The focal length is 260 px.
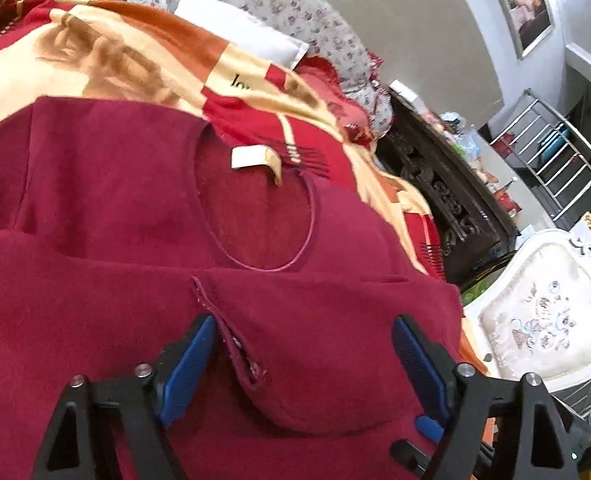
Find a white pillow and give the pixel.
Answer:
[239, 25]

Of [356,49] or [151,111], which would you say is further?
[356,49]

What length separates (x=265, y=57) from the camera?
22.32 inches

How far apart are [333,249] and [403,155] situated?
1.14 metres

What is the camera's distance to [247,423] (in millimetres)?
102

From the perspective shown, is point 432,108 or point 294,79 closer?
point 294,79

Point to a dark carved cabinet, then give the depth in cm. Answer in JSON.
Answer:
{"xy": [445, 197], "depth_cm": 96.1}

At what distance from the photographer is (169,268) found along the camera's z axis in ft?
0.39

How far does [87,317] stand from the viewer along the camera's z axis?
84 mm

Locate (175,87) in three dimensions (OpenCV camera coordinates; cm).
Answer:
(-12.1, -15.2, 20.6)

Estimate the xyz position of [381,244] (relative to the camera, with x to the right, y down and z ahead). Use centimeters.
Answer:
(8.1, 0.4, 23.6)

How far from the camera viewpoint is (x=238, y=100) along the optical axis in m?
0.32

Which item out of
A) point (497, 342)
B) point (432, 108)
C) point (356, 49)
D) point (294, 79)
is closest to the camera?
point (294, 79)

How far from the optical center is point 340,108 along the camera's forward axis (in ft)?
2.49

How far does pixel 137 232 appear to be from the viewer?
0.373 ft

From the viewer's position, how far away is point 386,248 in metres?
0.24

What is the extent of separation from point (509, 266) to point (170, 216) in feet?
2.75

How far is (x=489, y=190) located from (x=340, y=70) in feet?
2.41

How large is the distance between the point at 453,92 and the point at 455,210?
1041 millimetres
